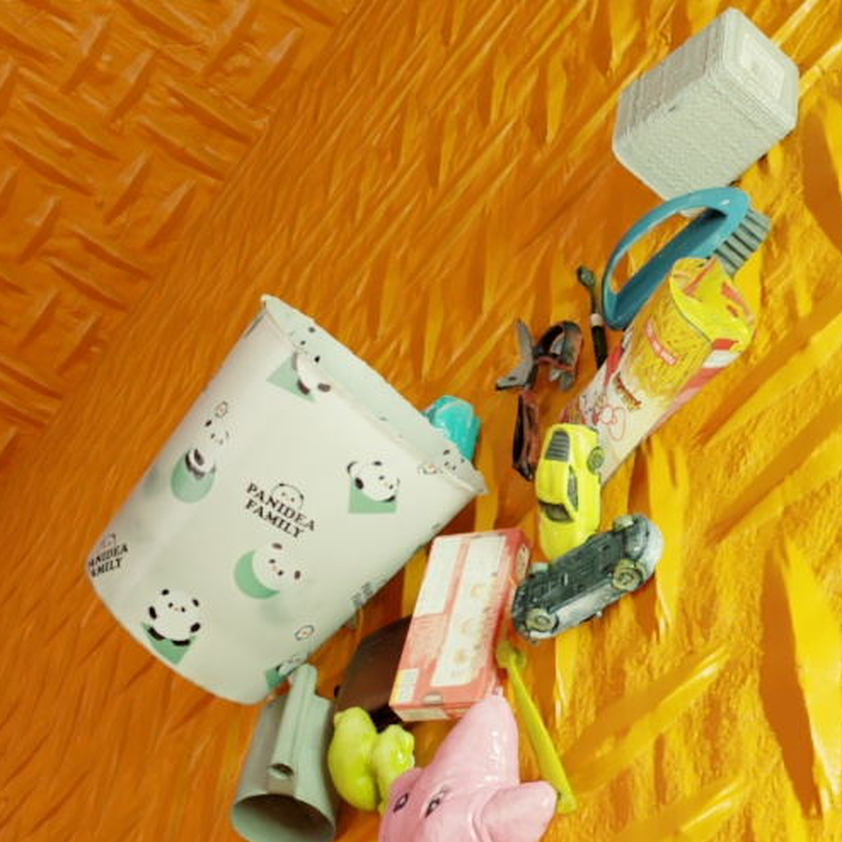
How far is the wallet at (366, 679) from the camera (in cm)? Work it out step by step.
Edges: (391, 621), (381, 728)
Real span across the line of sight ≈ 8.4 cm
Span in pixels = √((391 − 381)² + (728 − 621)²) = 107 px
Focal length ≈ 1560 px
Depth = focal length × real span ÷ span in pixels = 1560 × 8.4 ÷ 107 = 122.5 cm
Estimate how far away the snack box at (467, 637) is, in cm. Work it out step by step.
Edges: (486, 530), (433, 720)
Real span across the line of sight ≈ 14.5 cm
Span in pixels = √((486 − 433)² + (720 − 530)²) = 197 px
Depth = focal length × real span ÷ span in pixels = 1560 × 14.5 ÷ 197 = 114.8 cm
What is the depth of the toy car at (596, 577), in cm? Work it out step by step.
Edges: (511, 619), (663, 537)
Real span across the line of sight ≈ 11.5 cm
Span in pixels = √((663 − 511)² + (619 − 537)²) = 173 px
Depth = focal length × real span ÷ span in pixels = 1560 × 11.5 ÷ 173 = 103.7 cm
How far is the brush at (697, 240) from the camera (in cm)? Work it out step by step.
Edges: (598, 309), (768, 222)
Real span across the line of sight ≈ 13.7 cm
Span in pixels = √((768 − 598)² + (309 − 222)²) = 191 px
Depth = focal length × real span ÷ span in pixels = 1560 × 13.7 ÷ 191 = 111.9 cm
